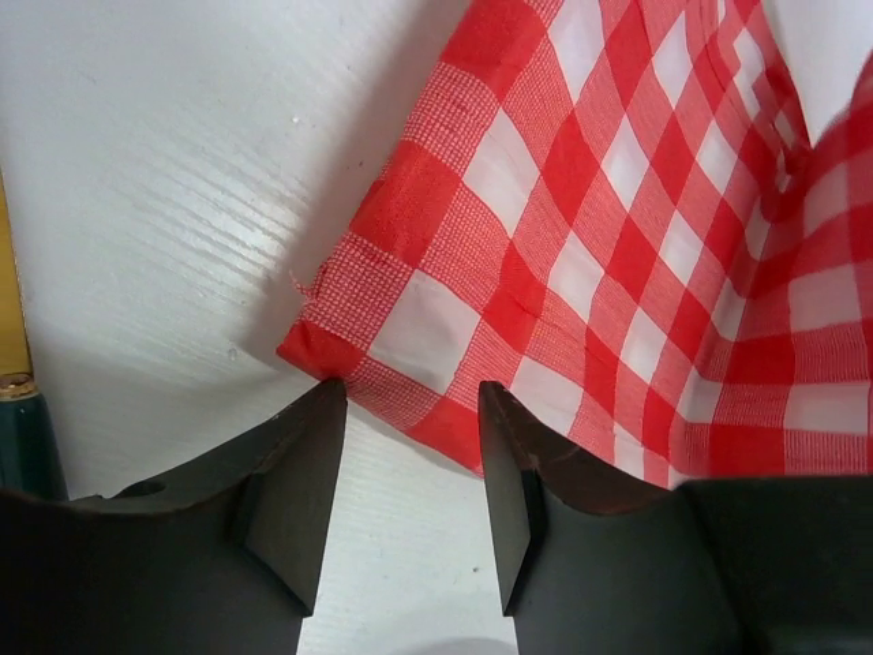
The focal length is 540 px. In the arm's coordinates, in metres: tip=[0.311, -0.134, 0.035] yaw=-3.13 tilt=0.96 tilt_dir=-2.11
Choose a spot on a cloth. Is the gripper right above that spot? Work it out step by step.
Cloth: at (604, 225)
Spot straight below the gripper: (387, 383)
Gap right in the picture ≈ 0.107 m
Gap up in the picture ≈ 0.052 m
Picture right, in the arm's axes = (cos(yaw), sin(yaw)) = (cos(-3.13), sin(-3.13)) = (-1.000, -0.012)
Picture up, in the arm's axes = (-sin(yaw), cos(yaw)) = (0.012, -1.000)
Move = gap right * picture right + gap up * picture up = 0.107 * (-1.000, -0.012) + 0.052 * (0.012, -1.000) = (-0.106, -0.053) m
Target = tip + move = (0.311, -0.134) + (-0.106, -0.053) = (0.205, -0.187) m
Distance to move = sqrt((-0.106)^2 + (-0.053)^2) = 0.119 m
Lined up (within 0.02 m)? 0.119 >= 0.02, so no
